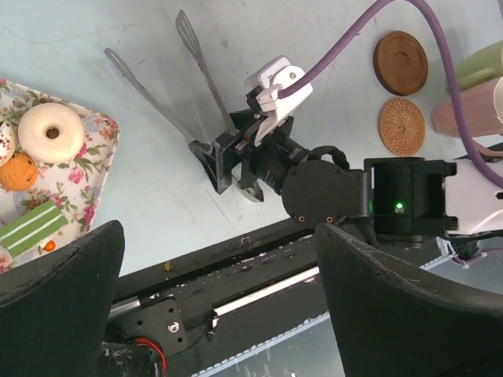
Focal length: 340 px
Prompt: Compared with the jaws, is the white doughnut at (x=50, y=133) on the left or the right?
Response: left

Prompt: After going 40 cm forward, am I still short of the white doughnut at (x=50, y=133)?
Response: no

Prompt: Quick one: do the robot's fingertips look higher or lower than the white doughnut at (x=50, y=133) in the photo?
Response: lower

